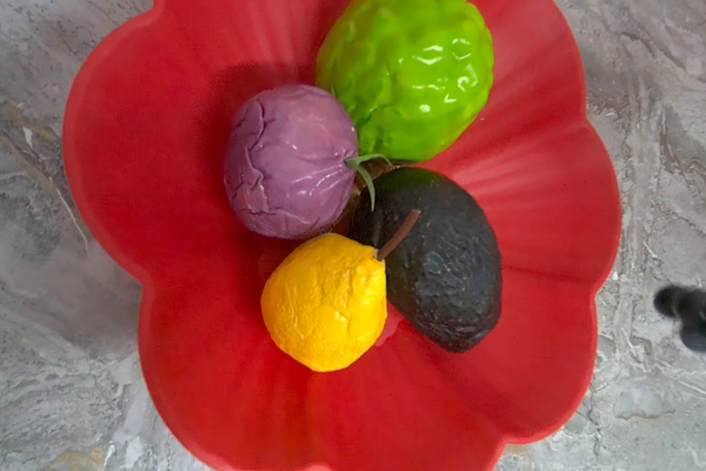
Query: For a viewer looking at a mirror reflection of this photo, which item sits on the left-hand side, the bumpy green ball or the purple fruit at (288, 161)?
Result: the bumpy green ball
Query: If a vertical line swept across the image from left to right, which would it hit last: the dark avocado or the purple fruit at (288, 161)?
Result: the dark avocado
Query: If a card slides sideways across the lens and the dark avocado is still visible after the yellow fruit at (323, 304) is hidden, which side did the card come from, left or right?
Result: left
